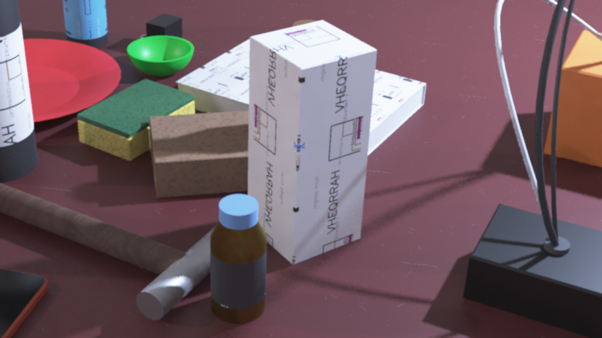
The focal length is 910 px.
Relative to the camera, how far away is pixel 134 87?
100.9 cm

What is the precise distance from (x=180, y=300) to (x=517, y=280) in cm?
27.3

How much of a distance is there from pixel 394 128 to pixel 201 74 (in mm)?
235

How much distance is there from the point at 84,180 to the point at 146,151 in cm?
8.0

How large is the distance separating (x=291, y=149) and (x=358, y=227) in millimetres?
122

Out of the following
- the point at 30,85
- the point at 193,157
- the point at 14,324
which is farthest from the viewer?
the point at 30,85

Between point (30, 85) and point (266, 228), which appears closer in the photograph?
point (266, 228)

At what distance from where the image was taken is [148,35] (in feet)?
3.826

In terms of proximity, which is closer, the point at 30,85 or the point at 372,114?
the point at 372,114

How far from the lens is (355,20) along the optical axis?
4.264 ft

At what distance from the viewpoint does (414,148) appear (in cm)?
98.3

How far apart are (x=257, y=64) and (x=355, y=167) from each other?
0.123m

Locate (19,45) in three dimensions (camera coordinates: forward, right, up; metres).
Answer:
(0.848, -0.264, 0.116)

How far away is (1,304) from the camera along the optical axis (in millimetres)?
722

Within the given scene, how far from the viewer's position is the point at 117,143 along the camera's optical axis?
0.932m

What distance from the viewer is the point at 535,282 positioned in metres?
0.724

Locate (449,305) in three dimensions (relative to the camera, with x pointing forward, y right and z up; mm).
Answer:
(755, 123, -114)

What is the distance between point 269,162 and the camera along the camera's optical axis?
0.778 metres

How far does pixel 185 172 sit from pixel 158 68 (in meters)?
0.257

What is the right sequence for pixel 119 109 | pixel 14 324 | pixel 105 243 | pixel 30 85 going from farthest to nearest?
pixel 30 85
pixel 119 109
pixel 105 243
pixel 14 324

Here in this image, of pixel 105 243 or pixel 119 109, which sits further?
pixel 119 109

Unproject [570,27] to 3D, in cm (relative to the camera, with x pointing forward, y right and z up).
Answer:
(130.8, 38.9, 20.4)

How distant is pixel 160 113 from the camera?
3.146 feet
